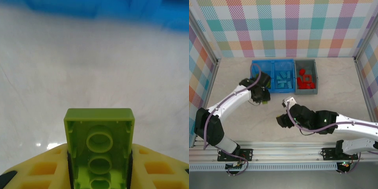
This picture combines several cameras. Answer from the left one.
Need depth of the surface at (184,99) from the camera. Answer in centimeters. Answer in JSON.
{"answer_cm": 23.4}
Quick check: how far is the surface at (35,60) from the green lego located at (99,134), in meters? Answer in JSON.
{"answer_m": 0.163}
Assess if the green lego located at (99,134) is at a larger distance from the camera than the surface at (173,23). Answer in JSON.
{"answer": false}
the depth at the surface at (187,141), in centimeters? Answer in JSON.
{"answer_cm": 24.7}
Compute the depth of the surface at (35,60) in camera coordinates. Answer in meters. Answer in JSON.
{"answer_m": 0.200}
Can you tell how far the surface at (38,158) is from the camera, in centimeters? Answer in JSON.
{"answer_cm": 7.1}
